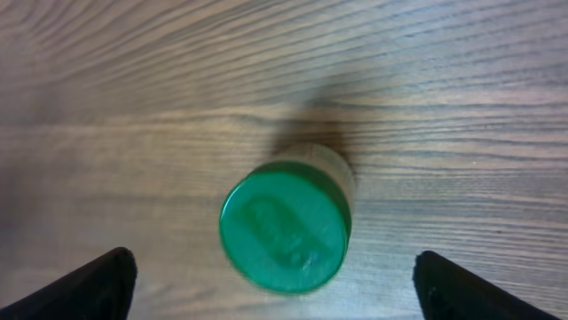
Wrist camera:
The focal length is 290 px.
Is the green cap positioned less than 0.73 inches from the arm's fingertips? no
